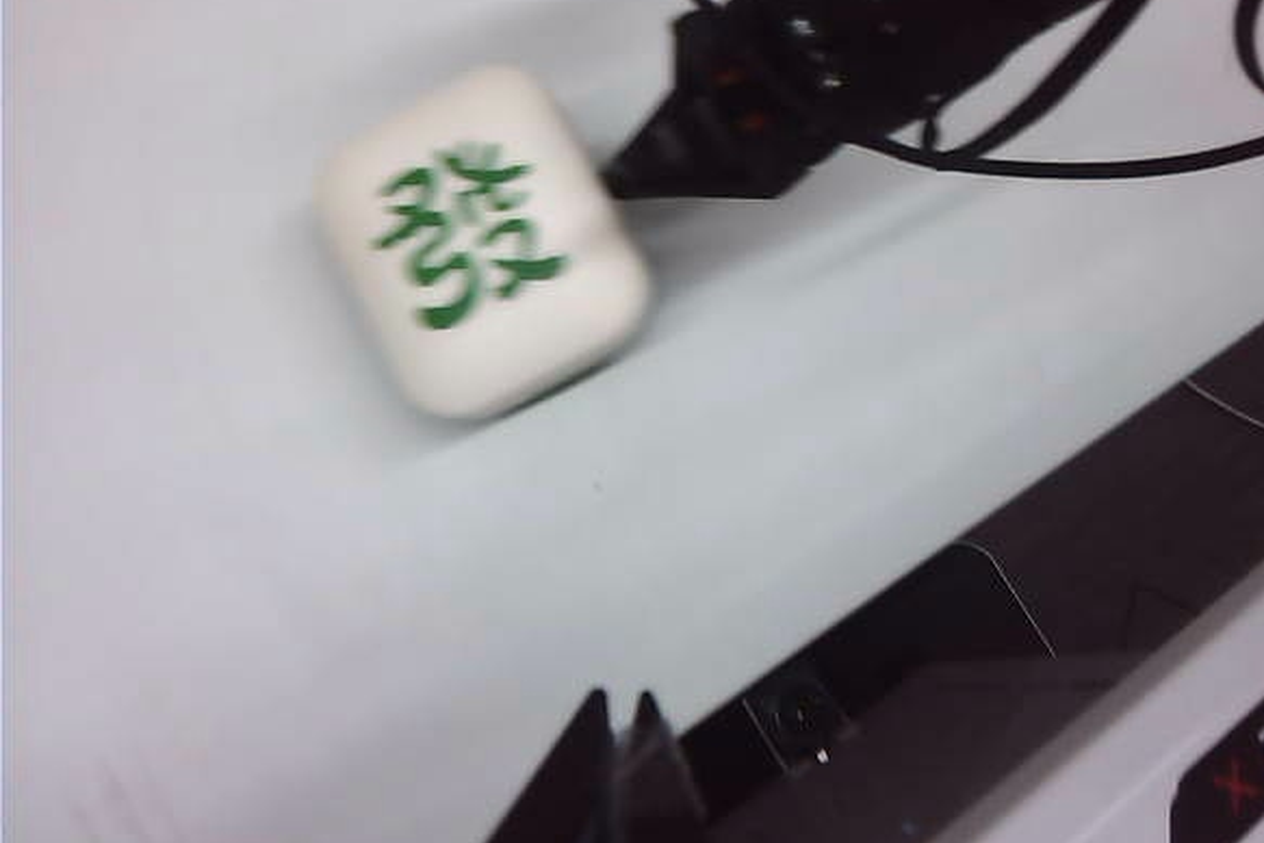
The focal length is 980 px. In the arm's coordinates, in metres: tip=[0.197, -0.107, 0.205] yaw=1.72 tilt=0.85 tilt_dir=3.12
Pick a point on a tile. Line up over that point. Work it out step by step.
Tile: pixel (480, 237)
Where the gripper would land: (529, 678)
Offset right in the picture ≈ -0.029 m
Offset up in the picture ≈ 0.131 m
Picture right, in the arm's axes = (cos(yaw), sin(yaw)) = (cos(1.72), sin(1.72)) = (-0.149, 0.989)
Picture up, in the arm's axes = (-sin(yaw), cos(yaw)) = (-0.989, -0.149)
Move = offset right × picture right + offset up × picture up = -0.029 × (-0.149, 0.989) + 0.131 × (-0.989, -0.149) = (-0.125, -0.048) m
Goal = tip + move = (0.197, -0.107) + (-0.125, -0.048) = (0.072, -0.155) m
Distance to move = √((-0.125)² + (-0.048)²) = 0.134 m
Lined up before moving (within 0.02 m)? 0.134 ≥ 0.02, so no
